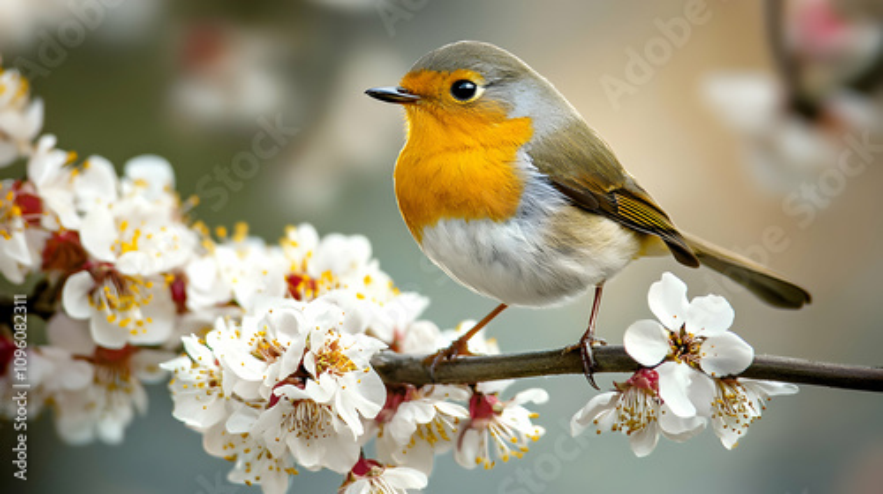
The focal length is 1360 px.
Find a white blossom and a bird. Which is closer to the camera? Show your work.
White blossom: at (687, 344), depth: about 33.2 cm
Bird: at (528, 193), depth: about 37.5 cm
Compare the depths: 33.2 < 37.5
Answer: white blossom
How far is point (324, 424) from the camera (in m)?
0.354
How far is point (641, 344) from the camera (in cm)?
32.2
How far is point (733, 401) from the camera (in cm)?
33.7
